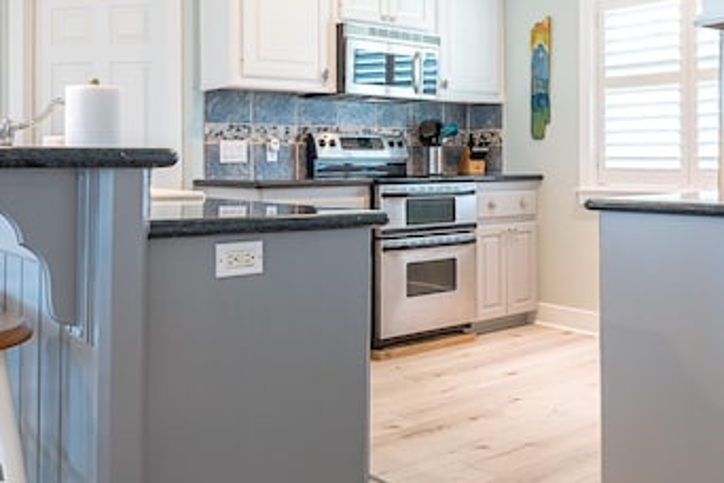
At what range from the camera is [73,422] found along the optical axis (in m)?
1.53

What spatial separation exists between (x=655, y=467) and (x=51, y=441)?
1616 millimetres

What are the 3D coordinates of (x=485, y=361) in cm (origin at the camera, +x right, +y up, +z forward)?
(64, -61, 420)

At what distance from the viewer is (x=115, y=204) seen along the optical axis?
4.50ft

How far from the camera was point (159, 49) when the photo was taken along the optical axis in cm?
416

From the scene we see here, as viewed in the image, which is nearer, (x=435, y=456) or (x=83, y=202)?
(x=83, y=202)

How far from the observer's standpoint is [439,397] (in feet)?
11.7

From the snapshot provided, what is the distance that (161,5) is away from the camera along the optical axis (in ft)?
13.5

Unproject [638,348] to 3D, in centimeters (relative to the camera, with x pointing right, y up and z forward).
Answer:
(78, -30, 231)

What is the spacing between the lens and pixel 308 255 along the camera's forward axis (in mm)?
1719

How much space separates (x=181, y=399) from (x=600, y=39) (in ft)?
13.0

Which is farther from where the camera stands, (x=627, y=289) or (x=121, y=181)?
(x=627, y=289)

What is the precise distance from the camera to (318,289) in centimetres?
175

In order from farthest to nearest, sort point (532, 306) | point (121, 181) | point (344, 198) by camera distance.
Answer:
point (532, 306)
point (344, 198)
point (121, 181)

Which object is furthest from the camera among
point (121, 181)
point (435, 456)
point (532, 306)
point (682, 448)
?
point (532, 306)

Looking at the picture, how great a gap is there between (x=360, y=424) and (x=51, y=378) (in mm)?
694

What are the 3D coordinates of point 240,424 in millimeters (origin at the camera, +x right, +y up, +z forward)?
(-254, -375, 1658)

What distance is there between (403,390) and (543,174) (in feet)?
6.81

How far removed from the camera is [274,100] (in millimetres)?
4590

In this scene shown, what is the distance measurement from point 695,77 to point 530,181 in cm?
115

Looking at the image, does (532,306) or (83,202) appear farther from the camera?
(532,306)

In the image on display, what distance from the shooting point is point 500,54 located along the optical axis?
17.3 ft

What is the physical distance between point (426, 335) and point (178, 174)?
1.66m
